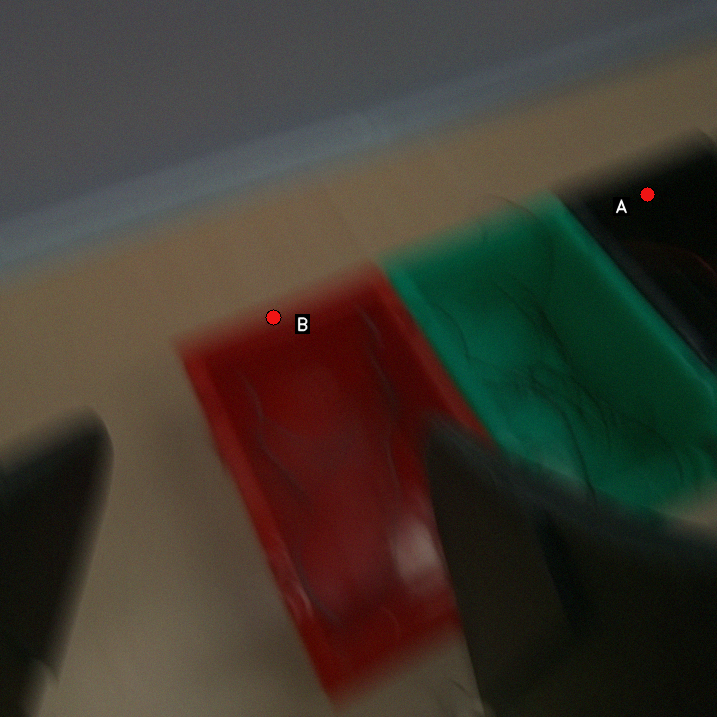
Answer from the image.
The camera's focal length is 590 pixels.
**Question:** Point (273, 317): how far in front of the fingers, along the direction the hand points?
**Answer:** Roughly 130 millimetres.

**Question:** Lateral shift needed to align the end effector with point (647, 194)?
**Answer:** Right 246 millimetres.

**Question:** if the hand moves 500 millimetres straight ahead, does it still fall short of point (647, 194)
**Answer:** No.

